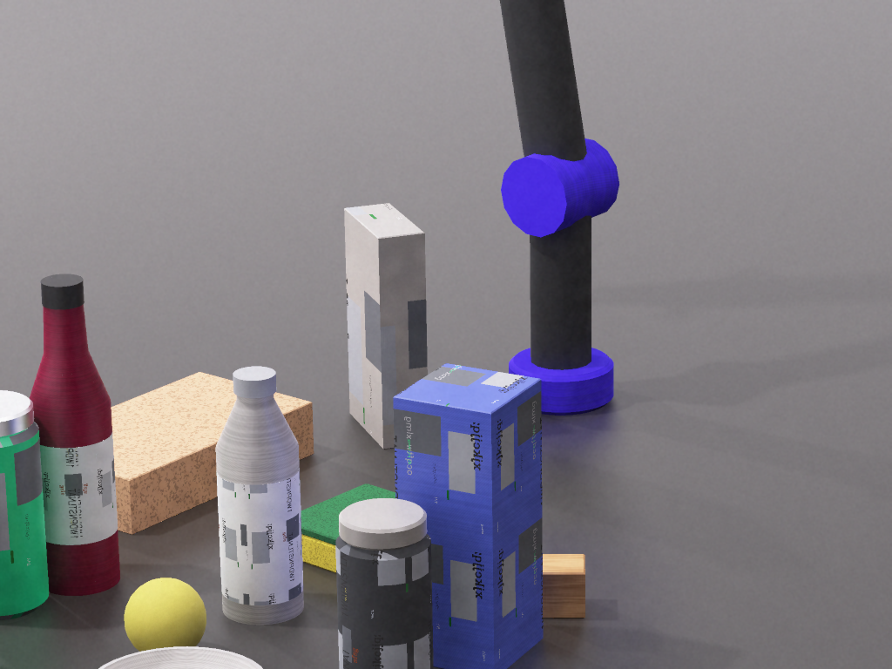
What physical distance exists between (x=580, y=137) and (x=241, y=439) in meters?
0.515

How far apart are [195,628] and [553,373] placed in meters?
0.555

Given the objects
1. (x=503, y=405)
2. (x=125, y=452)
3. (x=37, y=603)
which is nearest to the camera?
(x=503, y=405)

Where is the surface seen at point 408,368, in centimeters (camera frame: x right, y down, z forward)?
(-3.0, 2.8, 252.1)

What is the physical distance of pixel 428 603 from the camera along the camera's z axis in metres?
2.064

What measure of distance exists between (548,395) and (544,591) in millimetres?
409

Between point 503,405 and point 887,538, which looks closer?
point 503,405

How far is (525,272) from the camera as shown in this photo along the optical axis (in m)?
2.973

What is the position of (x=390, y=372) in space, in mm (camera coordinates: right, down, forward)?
(-45, 31, 2516)

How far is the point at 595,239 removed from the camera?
3.070 meters

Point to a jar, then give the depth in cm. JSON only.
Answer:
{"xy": [384, 586], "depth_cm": 204.0}

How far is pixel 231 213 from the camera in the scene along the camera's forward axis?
10.403ft

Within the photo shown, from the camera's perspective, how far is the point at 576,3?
158.91 inches

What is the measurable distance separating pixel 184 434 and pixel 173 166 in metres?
0.931

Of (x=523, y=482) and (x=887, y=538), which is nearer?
(x=523, y=482)

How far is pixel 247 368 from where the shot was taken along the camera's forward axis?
219.2 centimetres

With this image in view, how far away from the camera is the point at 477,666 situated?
2.124 m

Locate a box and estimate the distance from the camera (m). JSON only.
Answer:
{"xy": [383, 313], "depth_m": 2.498}

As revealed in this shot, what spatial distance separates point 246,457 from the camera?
85.59 inches
